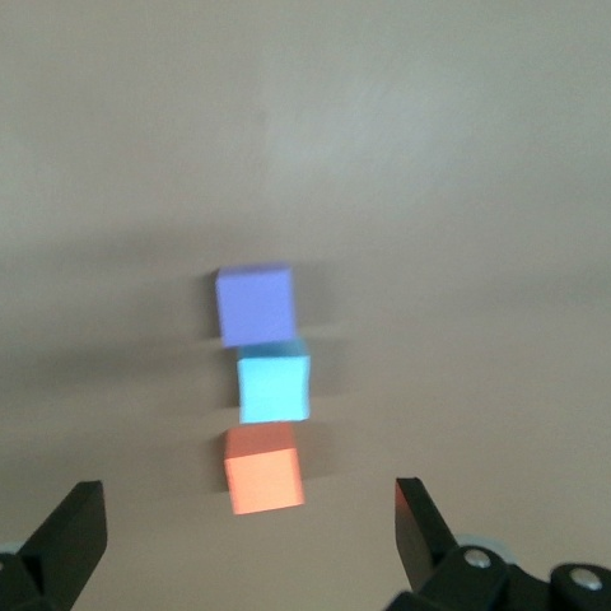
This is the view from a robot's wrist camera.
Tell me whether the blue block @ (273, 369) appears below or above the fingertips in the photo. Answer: above
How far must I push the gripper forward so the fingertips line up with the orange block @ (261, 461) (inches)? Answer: 10.8
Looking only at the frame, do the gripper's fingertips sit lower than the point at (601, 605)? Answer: no
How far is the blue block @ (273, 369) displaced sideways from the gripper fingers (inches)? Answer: right: 0.2
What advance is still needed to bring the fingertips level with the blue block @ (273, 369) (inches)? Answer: 10.4
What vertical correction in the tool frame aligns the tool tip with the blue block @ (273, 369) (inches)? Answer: down: 1.0
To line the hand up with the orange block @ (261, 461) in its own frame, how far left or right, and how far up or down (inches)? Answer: left: 0.3, down: 4.5
